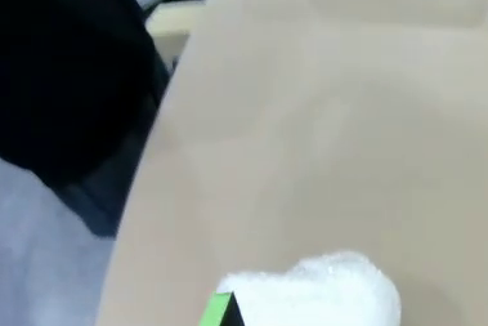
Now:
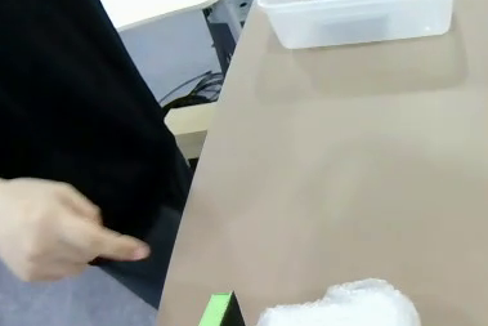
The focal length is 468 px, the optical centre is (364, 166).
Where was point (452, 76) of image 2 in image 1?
[470, 15]
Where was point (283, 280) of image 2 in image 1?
[252, 229]
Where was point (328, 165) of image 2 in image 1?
[318, 99]
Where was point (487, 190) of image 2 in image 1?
out of view
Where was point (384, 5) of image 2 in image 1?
out of view
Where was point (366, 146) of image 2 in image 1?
[363, 82]
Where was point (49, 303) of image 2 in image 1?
[17, 199]
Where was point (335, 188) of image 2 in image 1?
[322, 128]
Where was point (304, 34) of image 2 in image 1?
out of view
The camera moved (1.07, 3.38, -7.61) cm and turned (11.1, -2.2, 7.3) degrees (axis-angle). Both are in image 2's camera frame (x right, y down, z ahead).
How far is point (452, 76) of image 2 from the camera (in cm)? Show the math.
In image 1: (470, 15)
Lens distortion: too large to triangulate
Depth by eye ≈ 68.5 cm
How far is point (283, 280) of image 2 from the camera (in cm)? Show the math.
In image 1: (252, 229)
Lens distortion: small
Corrected for the turn = (252, 229) rotated by (-11.1, 2.2, -7.3) degrees = (281, 337)
Disparity in y = 337 - 280 = 57 px
Pixels from centre = 337 - 166 = 171 px
Depth = (focal length × move down - pixels from centre × move ahead) / disparity = (468 × 3.38 - 171 × (-7.61)) / 57 = (1581.84 - (-1301.31)) / 57 = 2883.15 / 57 = 50.6 cm
